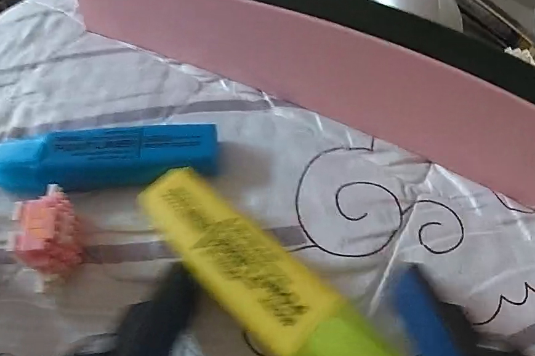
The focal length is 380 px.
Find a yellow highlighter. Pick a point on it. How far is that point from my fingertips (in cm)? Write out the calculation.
Where the fingertips would meet: at (296, 278), depth ≈ 12.9 cm
Yellow highlighter: at (252, 264), depth ≈ 10.3 cm
Ahead = object depth − fingertip depth = 10.3 − 12.9 = -2.6 cm
Right of the fingertips ≈ -1.2 cm
Down from the fingertips ≈ -1.2 cm
Straight-line distance = √(ahead² + right² + down²) = √((-2.6)² + (-1.2)² + (-1.2)²) = 3.1 cm
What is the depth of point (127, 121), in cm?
15.6
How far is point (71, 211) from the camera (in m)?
0.116
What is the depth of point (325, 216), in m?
0.132
